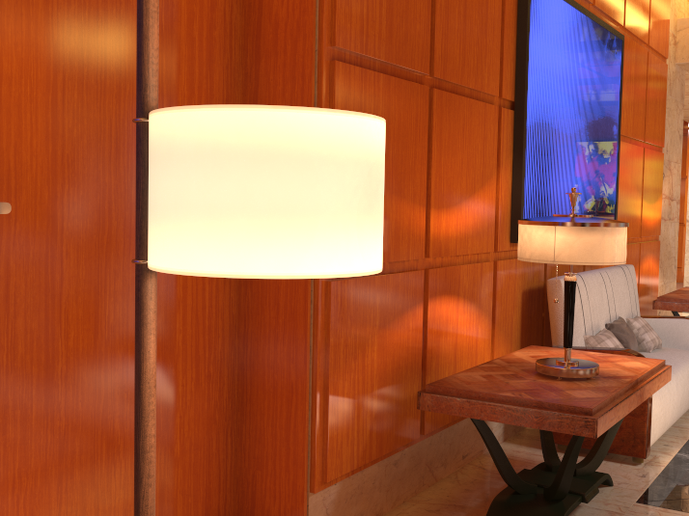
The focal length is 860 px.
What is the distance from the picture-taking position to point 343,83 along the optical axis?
123 inches

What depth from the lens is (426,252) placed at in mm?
3807

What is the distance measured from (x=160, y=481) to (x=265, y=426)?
0.45 metres

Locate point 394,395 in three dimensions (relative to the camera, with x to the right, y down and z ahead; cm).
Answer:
(21, 58, 358)

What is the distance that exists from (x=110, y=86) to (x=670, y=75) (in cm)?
668

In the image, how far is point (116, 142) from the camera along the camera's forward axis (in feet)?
8.88

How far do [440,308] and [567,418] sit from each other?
0.97m

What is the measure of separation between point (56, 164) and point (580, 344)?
3205 mm

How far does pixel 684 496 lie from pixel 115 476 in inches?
104

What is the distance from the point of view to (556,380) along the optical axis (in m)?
3.57

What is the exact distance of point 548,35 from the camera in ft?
15.8

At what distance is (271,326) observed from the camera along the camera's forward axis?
3.18 meters

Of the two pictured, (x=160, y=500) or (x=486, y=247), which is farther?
(x=486, y=247)

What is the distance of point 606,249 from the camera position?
3.44 metres

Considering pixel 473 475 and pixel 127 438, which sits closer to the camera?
pixel 127 438

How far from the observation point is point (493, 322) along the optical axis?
4505 mm

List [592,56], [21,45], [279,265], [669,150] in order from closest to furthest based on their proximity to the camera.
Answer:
[279,265]
[21,45]
[592,56]
[669,150]

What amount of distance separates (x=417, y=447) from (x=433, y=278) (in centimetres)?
78

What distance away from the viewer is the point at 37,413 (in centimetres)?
251

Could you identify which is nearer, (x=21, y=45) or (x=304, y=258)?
(x=304, y=258)

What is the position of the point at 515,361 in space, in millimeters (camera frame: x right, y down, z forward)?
(802, 483, 3994)

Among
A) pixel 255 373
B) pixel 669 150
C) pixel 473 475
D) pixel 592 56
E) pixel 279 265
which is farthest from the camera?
pixel 669 150

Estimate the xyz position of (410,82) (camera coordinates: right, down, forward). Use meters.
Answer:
(0.28, -0.73, 3.56)
